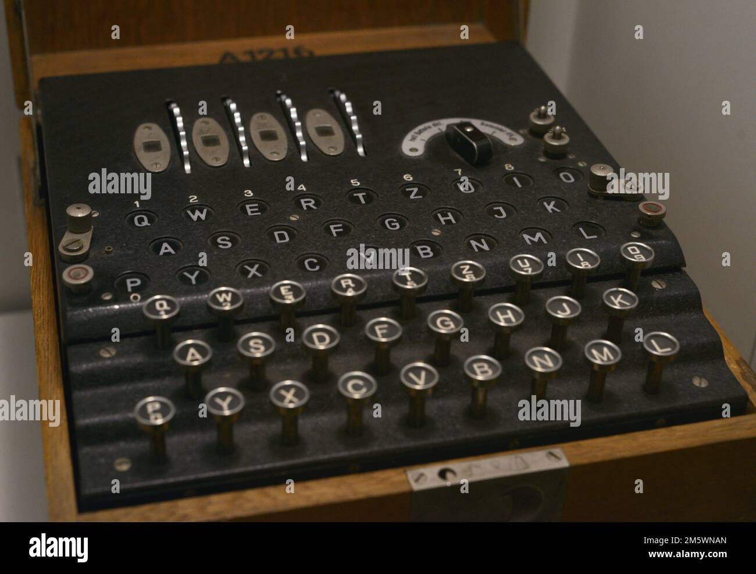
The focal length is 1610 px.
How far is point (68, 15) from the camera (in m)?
0.812
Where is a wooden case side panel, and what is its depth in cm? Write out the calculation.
Location: (47, 342)
Endpoints: (25, 117), (65, 520)
Size in pixels = sqrt((65 - 25)**2 + (520 - 117)**2) = 405 px
Physical size ~ 16.6 cm
Distance = focal length * physical size / size in pixels = 1610 * 16.6 / 405 = 66.0 cm
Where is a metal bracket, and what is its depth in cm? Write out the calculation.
Location: (491, 489)
Endpoints: (413, 495), (566, 481)
Size in pixels = sqrt((566 - 413)**2 + (495 - 481)**2) = 154 px
Physical size ~ 5.9 cm
Distance = focal length * physical size / size in pixels = 1610 * 5.9 / 154 = 61.7 cm
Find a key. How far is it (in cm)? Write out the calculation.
Location: (224, 414)
Endpoints: (224, 387), (226, 453)
Size in pixels = sqrt((226 - 224)**2 + (453 - 387)**2) = 66 px
Physical size ~ 2.5 cm
Distance = focal length * physical size / size in pixels = 1610 * 2.5 / 66 = 61.0 cm
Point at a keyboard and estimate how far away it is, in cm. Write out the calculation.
Location: (355, 271)
Endpoints: (59, 261), (694, 287)
Size in pixels = sqrt((694 - 59)**2 + (287 - 261)**2) = 636 px
Physical size ~ 26.7 cm
Distance = focal length * physical size / size in pixels = 1610 * 26.7 / 636 = 67.6 cm
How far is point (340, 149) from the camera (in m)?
0.753
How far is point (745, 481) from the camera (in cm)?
65.7
